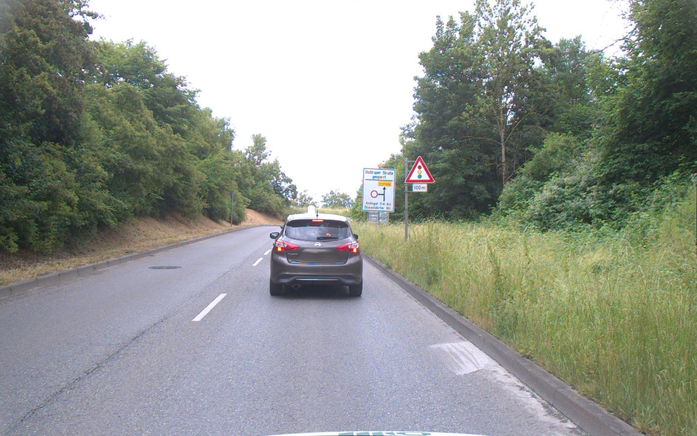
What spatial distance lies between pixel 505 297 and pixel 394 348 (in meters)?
1.56

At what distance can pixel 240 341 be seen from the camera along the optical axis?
7109mm

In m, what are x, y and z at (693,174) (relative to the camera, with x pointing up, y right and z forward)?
(1.12, 10.12, 17.47)

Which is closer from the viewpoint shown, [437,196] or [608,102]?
[608,102]

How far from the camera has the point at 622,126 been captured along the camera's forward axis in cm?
1869

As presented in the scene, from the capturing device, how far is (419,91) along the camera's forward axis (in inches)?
1495

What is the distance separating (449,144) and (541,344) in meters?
36.1

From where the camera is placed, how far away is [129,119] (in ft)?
73.2

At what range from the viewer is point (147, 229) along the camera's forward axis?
90.8ft

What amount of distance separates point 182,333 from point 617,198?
52.2 feet

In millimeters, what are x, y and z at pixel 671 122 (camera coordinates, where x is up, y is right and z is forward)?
(2833, 10324, 19078)

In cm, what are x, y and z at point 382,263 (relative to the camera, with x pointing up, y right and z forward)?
(-140, 85, 1765)

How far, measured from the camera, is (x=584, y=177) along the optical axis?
20.7 m

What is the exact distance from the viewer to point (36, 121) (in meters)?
15.9

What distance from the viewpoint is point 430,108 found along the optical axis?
37535 millimetres

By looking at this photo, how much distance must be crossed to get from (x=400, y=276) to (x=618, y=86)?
1301 cm

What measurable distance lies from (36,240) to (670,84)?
59.5 ft

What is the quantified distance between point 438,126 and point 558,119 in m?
8.31

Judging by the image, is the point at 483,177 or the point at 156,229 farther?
the point at 483,177

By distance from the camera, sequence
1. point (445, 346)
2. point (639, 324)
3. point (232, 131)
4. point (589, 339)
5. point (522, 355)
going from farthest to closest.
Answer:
1. point (232, 131)
2. point (445, 346)
3. point (522, 355)
4. point (589, 339)
5. point (639, 324)

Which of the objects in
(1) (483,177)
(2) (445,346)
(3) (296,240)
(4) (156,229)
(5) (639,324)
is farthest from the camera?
(1) (483,177)

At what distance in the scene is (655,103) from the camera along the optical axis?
59.7 feet

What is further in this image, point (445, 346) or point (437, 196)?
point (437, 196)
